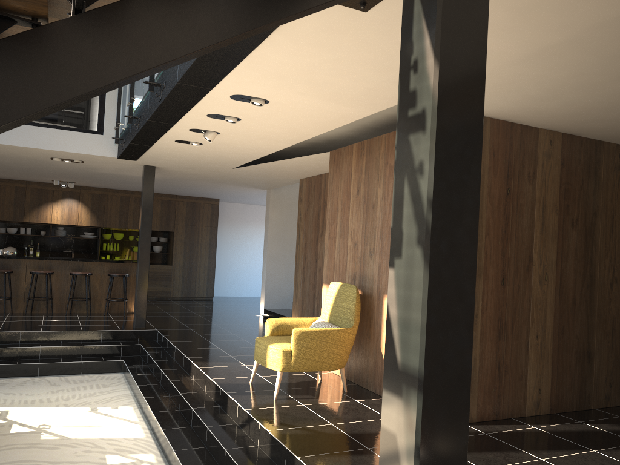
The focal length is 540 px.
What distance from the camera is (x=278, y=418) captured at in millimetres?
4515

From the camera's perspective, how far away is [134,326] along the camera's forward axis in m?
8.82

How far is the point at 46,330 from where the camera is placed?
819 cm

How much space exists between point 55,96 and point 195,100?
9.52 feet

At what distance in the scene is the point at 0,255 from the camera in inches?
381

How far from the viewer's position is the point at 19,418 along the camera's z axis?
579 centimetres

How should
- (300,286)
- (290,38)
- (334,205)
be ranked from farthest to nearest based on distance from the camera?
1. (300,286)
2. (334,205)
3. (290,38)

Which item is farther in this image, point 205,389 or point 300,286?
point 300,286

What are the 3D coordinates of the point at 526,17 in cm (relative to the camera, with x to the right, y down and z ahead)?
(113, -116, 279)

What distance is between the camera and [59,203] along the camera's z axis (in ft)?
41.7

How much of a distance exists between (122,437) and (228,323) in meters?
4.69

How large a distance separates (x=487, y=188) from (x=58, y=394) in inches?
223

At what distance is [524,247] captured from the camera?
495cm

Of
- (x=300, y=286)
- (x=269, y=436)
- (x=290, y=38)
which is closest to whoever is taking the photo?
(x=290, y=38)

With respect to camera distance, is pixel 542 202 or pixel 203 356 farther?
pixel 203 356

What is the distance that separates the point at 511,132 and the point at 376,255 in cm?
178

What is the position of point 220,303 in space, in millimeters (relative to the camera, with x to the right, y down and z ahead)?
(-2240, 1589, 13377)

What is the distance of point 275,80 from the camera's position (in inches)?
159

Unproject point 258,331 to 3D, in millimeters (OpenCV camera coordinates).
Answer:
(-878, 1573, 9217)

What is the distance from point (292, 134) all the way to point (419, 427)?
4.81 metres

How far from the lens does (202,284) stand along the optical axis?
46.6ft

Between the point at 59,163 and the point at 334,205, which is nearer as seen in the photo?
the point at 334,205

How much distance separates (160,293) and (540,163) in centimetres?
1076
